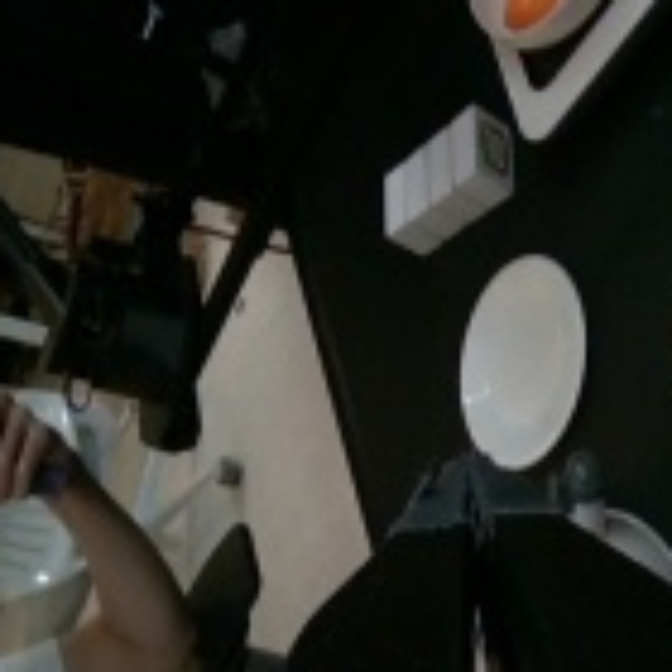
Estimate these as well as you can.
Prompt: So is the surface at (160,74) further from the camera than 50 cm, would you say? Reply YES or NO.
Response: YES

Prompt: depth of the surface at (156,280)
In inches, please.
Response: About 29.6 in from the camera.

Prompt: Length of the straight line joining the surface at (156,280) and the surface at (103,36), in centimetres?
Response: About 16.8 cm apart.

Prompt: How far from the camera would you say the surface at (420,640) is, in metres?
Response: Depth: 0.083 m.

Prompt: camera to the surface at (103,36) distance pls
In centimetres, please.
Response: Depth: 71.7 cm.

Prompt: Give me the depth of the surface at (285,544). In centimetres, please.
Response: Around 199.2 cm.

